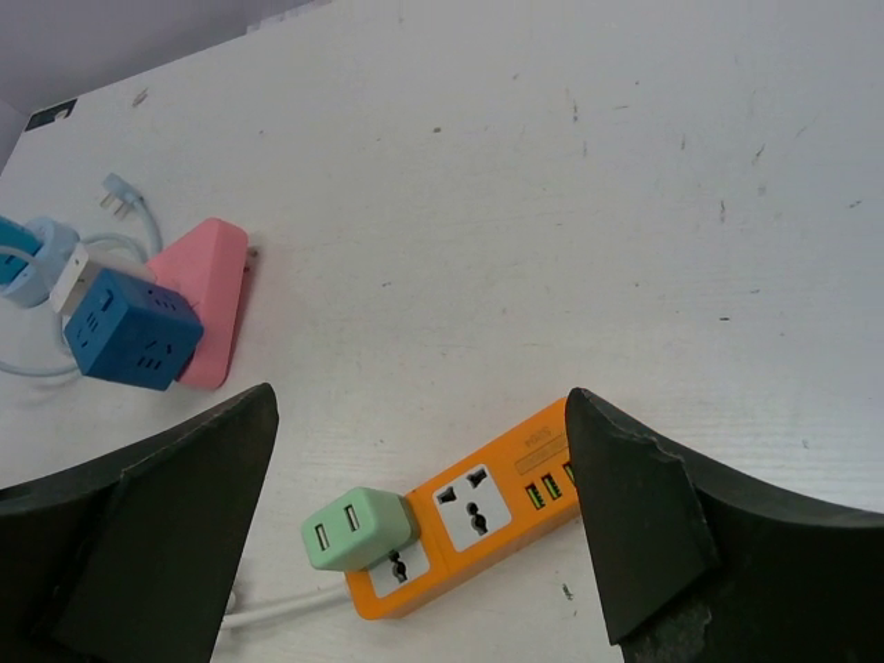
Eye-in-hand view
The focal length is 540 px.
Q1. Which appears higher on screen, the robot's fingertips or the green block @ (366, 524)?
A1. the robot's fingertips

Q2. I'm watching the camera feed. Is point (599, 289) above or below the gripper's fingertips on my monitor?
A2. above

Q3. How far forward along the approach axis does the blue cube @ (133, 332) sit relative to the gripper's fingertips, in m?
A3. 0.147 m

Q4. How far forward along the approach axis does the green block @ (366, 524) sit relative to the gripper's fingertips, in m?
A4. 0.009 m

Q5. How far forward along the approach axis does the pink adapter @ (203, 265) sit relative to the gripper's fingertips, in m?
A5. 0.229 m

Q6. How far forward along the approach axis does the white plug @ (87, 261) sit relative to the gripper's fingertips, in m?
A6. 0.221 m

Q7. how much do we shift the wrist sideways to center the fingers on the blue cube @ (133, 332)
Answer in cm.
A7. 20.1 cm to the left

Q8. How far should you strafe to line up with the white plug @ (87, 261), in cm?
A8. 26.6 cm to the left

